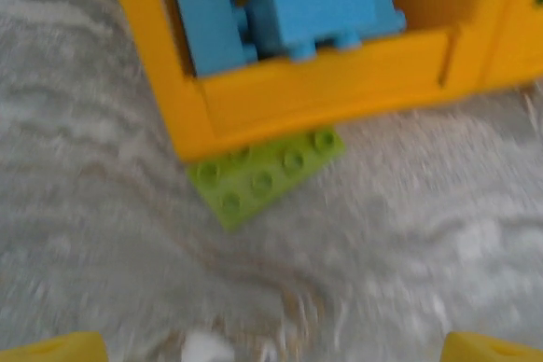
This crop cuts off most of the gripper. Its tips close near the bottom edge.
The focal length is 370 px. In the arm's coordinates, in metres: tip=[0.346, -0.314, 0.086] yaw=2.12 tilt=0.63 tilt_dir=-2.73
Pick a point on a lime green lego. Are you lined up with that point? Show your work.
Lime green lego: pixel (239, 182)
Spot straight below the gripper: (258, 323)
Gap right in the image ≈ -0.009 m
Gap up in the image ≈ 0.058 m
Image right, in the arm's axes = (cos(yaw), sin(yaw)) = (cos(2.12), sin(2.12)) = (-0.522, 0.853)
Image up, in the arm's axes = (-sin(yaw), cos(yaw)) = (-0.853, -0.522)
Move = gap right × image right + gap up × image up = -0.009 × (-0.522, 0.853) + 0.058 × (-0.853, -0.522) = (-0.045, -0.038) m
New position = tip + move = (0.346, -0.314) + (-0.045, -0.038) = (0.301, -0.352) m
Distance to move = √((-0.045)² + (-0.038)²) = 0.059 m
Lined up (within 0.02 m)? 0.059 ≥ 0.02, so no
